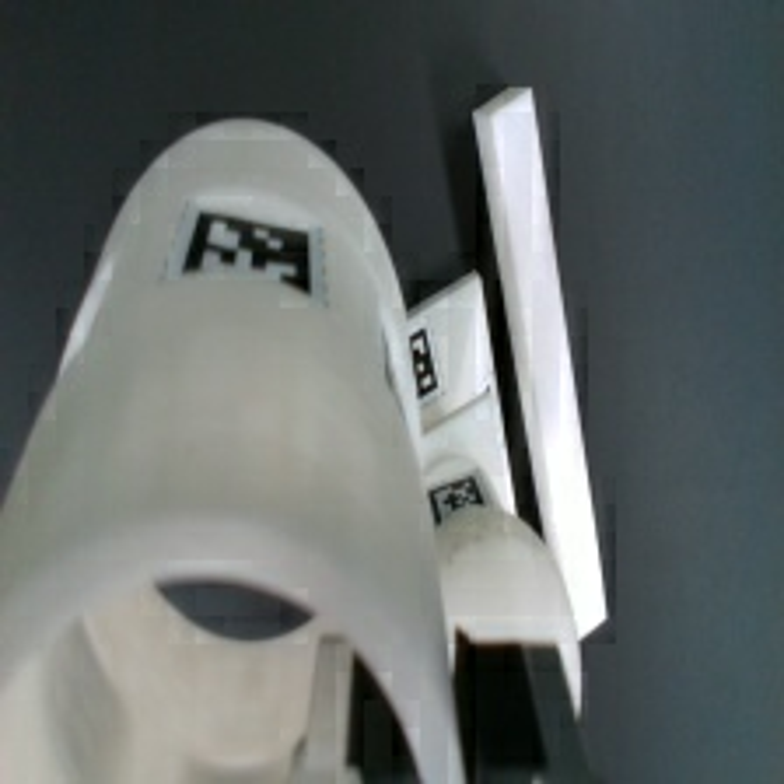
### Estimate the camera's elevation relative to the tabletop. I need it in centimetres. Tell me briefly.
The lens's height over the tabletop is 28.4 centimeters.

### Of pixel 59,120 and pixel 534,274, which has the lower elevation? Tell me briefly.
The one that's lower is pixel 59,120.

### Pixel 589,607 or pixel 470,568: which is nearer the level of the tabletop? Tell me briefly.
The one that's lower is pixel 589,607.

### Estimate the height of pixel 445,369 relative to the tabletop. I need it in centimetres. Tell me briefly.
Pixel 445,369 is 2.1 centimeters above the tabletop.

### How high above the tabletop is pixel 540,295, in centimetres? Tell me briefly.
Measured up from the tabletop, pixel 540,295 is at 3.1 centimeters.

